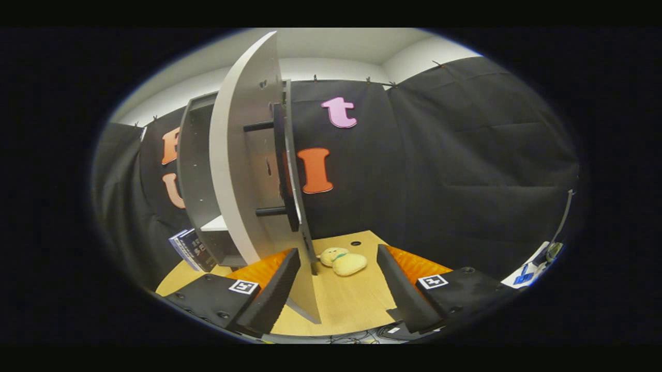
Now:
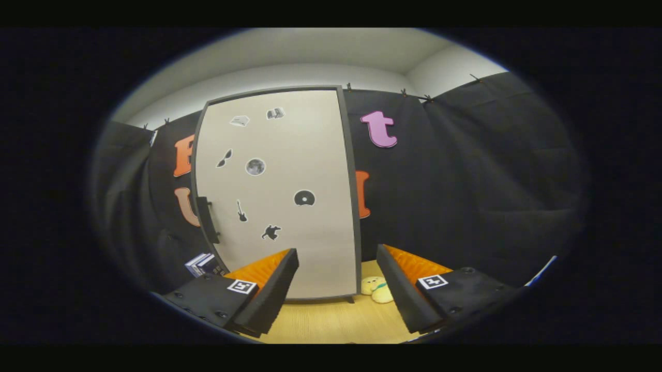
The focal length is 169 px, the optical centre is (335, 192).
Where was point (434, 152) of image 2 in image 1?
[396, 132]
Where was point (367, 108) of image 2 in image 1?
[329, 95]
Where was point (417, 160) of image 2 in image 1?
[377, 140]
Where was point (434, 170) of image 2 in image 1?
[396, 149]
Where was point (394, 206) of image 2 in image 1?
[355, 184]
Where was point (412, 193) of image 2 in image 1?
[373, 171]
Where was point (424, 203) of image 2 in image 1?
[387, 181]
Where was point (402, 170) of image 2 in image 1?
[362, 149]
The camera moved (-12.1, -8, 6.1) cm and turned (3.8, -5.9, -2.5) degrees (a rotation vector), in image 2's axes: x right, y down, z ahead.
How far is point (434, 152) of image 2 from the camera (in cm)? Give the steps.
Same point in image 1: (396, 132)
Lens distortion: too large to triangulate
Depth ≈ 100.9 cm
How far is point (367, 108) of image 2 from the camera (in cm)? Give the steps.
Same point in image 1: (329, 95)
Lens distortion: too large to triangulate
Depth ≈ 94.9 cm
